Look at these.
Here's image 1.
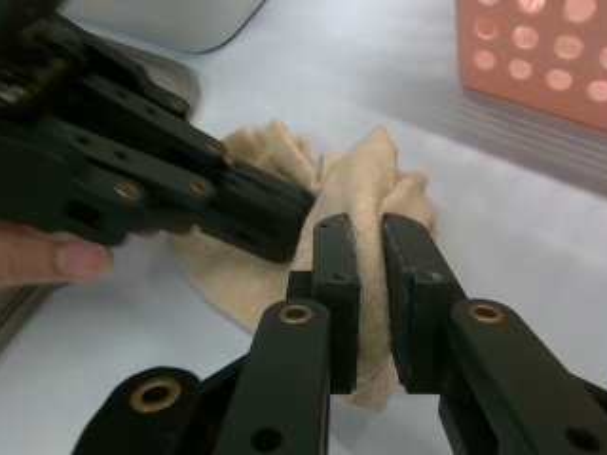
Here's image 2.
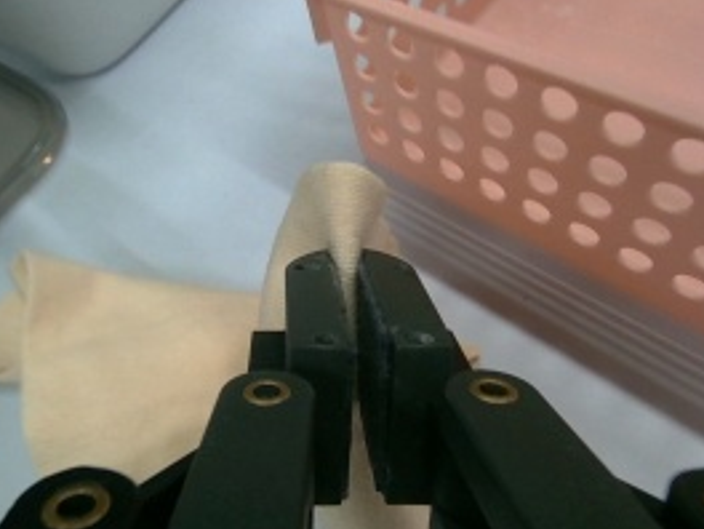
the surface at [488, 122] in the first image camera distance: 0.176 m
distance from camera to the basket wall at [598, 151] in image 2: 0.144 m
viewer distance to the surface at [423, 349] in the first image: 0.070 m
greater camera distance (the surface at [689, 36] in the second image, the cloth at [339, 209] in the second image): The surface at [689, 36] in the second image
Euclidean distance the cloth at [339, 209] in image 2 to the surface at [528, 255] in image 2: 0.095 m
